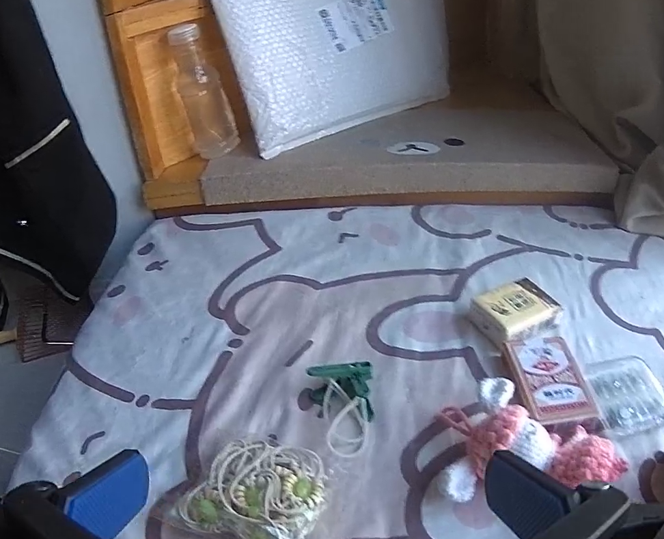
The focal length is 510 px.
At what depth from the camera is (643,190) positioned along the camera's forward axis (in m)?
0.58

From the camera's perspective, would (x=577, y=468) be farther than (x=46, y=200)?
No

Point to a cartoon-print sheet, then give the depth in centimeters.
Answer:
[289, 261], 56.6 centimeters

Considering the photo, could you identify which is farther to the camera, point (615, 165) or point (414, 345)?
point (615, 165)

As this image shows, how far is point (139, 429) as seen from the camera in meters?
0.39

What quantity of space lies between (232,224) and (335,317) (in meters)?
0.23

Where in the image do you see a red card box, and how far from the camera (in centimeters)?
(550,376), 38.0 centimeters

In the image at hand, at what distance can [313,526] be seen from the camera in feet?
1.01

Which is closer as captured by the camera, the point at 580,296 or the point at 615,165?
the point at 580,296

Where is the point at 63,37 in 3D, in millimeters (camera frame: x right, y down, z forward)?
(-318, -293, 513)

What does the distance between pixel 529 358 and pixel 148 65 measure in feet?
1.82

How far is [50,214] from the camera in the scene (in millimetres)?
595

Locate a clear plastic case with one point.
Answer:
(624, 391)

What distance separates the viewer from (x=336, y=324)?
0.47m

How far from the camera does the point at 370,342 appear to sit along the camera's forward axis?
450mm

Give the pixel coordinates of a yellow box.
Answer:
(515, 306)

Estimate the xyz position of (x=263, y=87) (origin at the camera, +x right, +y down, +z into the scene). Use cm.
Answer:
(-8.7, -23.9, 63.1)

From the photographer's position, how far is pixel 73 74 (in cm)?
54.2

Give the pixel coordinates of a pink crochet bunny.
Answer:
(530, 445)

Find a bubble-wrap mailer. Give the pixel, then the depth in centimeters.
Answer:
(324, 42), 66.4 centimeters

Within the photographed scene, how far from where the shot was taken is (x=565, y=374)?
38.1 centimetres

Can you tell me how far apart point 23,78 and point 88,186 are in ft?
0.57

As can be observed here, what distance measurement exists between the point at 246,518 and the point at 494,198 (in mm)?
506
